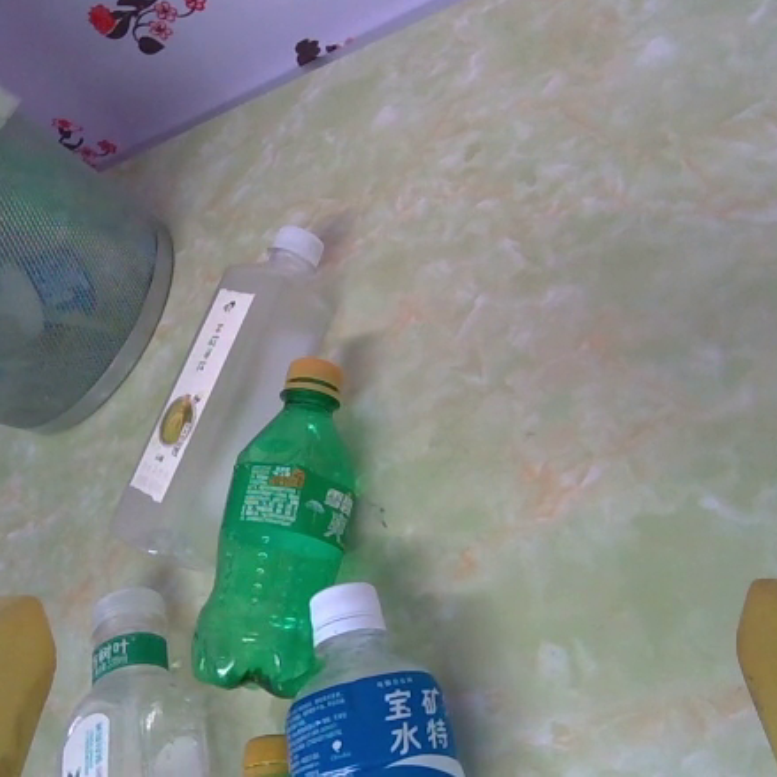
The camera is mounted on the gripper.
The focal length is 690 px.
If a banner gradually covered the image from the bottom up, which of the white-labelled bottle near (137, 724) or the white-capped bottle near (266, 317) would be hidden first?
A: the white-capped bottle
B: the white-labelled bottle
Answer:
B: the white-labelled bottle
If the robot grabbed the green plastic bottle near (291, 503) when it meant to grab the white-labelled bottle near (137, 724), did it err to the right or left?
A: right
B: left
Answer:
A: right
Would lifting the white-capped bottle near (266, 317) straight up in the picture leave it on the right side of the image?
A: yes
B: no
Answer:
B: no
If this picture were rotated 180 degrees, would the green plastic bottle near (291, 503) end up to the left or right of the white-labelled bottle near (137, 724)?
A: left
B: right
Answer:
A: left
